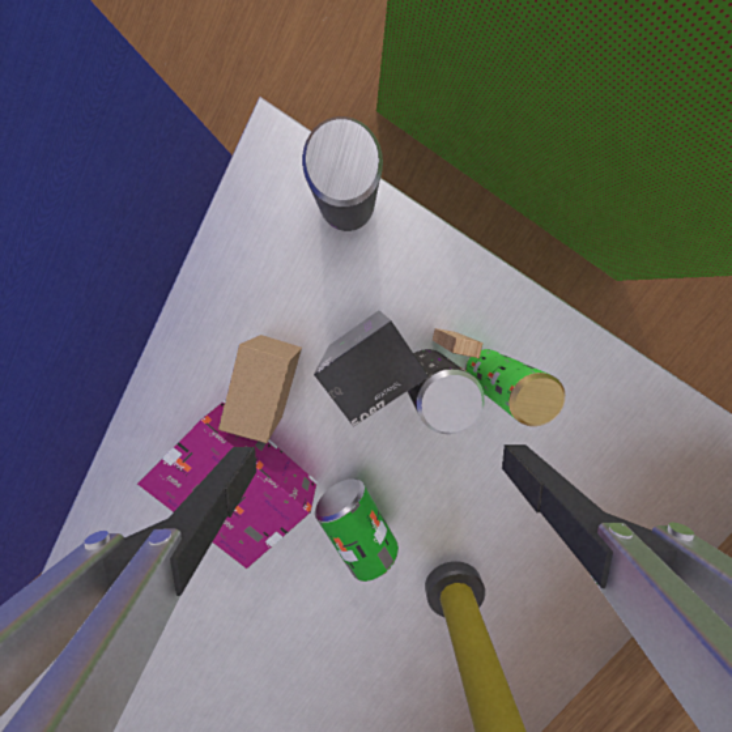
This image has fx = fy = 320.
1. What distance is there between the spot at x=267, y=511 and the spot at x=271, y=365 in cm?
18.6 cm
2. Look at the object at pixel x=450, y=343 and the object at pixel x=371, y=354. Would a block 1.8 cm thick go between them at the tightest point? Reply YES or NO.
YES
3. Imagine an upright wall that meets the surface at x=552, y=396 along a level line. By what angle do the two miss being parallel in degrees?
90 deg
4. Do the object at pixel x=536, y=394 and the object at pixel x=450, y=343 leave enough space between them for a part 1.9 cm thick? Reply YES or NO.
YES
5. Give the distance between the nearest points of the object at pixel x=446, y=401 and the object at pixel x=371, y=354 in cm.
1.3 cm
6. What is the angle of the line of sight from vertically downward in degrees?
13 deg
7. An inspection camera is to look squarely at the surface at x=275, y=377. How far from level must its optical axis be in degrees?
90 deg
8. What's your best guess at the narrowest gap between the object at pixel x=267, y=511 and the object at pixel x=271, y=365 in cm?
1.1 cm
